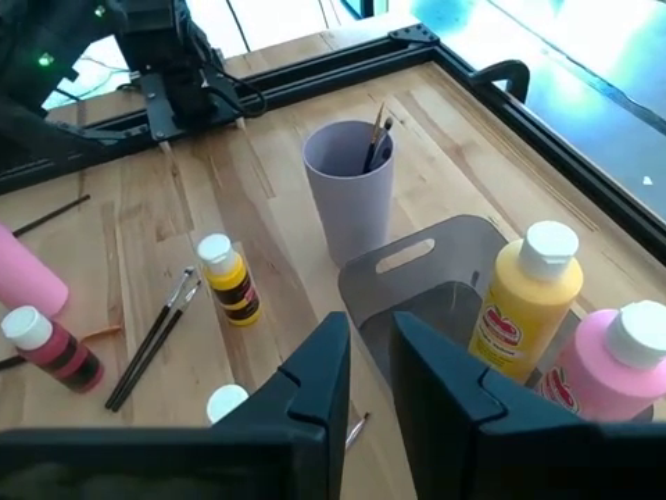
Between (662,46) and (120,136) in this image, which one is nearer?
(120,136)

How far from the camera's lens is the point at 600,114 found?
189.4cm

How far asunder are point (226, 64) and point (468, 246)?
1.712ft

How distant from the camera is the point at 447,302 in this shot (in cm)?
41.3

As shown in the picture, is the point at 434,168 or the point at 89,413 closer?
the point at 89,413

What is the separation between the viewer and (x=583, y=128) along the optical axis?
1.848 meters

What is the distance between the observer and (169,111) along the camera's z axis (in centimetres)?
61.1

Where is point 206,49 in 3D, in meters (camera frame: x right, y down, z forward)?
(-0.163, -0.257, 0.572)

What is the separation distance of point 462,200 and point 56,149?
0.385 meters

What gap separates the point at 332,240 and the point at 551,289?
0.215 meters

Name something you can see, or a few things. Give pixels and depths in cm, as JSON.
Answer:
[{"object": "yellow bottle", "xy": [529, 313], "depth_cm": 25.9}, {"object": "purple cup", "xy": [348, 188], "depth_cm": 34.8}]

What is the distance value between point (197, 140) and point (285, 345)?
33.6cm

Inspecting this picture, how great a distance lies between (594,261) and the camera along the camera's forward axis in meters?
0.427

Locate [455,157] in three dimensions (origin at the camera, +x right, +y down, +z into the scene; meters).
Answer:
(0.146, -0.110, 0.537)

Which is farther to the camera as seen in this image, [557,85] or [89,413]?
[557,85]

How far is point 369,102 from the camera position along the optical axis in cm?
62.4

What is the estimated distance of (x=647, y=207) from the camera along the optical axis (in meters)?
0.443

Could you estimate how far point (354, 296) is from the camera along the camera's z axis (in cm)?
37.5
